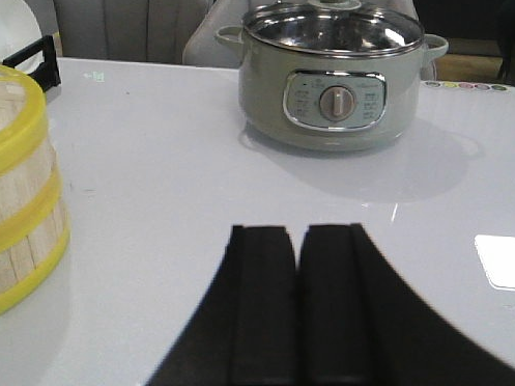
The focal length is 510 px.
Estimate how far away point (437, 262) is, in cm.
47.8
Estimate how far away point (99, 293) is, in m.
0.43
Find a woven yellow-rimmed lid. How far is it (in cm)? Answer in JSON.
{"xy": [6, 123], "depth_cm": 39.0}
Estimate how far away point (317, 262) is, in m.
0.10
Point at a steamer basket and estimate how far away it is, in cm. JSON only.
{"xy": [16, 214], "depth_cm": 39.5}
